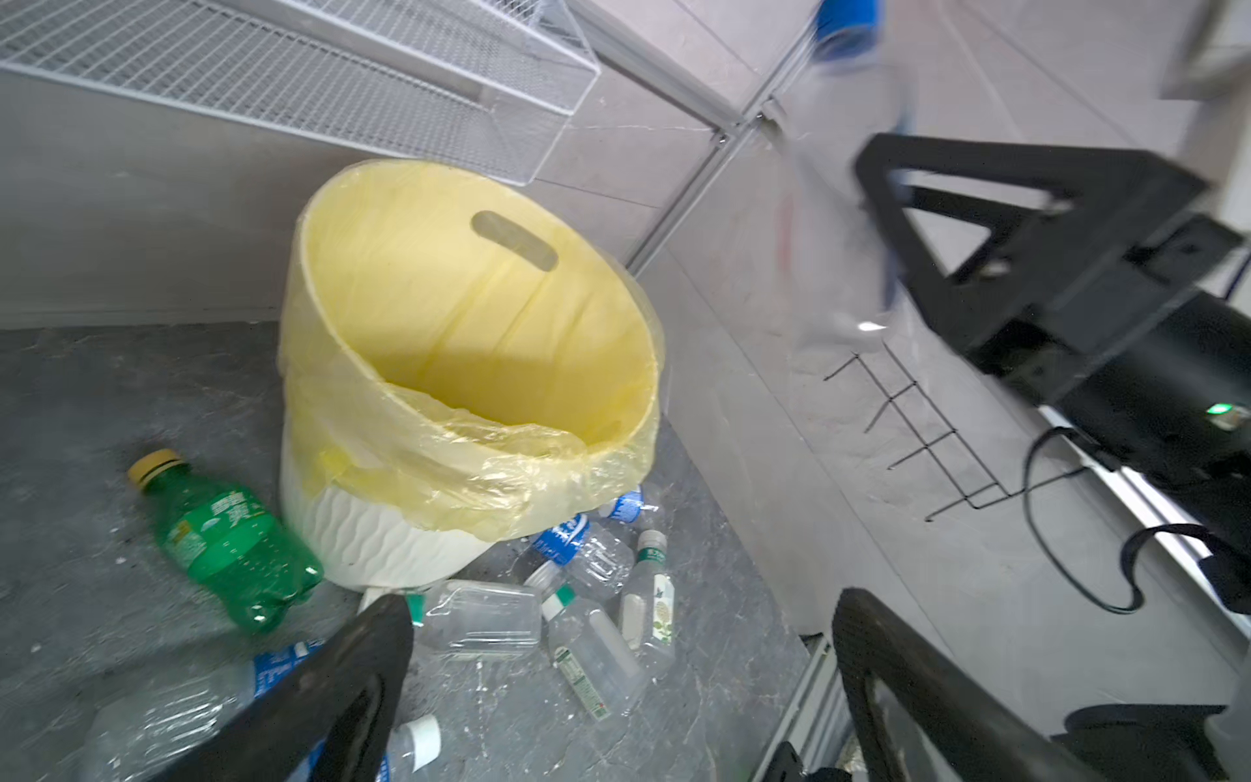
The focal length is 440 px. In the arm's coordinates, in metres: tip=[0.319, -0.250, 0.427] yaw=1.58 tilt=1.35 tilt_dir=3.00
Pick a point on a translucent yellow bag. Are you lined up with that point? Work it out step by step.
Translucent yellow bag: at (474, 474)
Where the gripper would land if it went straight down: below the image
Gap right in the image ≈ -0.015 m
Gap up in the image ≈ 0.098 m
Image right, in the arm's axes = (cos(yaw), sin(yaw)) = (cos(1.58), sin(1.58)) = (-0.009, 1.000)
Image up, in the arm's axes = (-sin(yaw), cos(yaw)) = (-1.000, -0.009)
Move = gap right * image right + gap up * image up = -0.015 * (-0.009, 1.000) + 0.098 * (-1.000, -0.009) = (-0.098, -0.016) m
New position = tip + move = (0.319, -0.250) + (-0.098, -0.016) = (0.221, -0.266) m
Distance to move = sqrt((-0.098)^2 + (-0.016)^2) = 0.099 m
Lined up (within 0.02 m)? 0.099 >= 0.02, so no
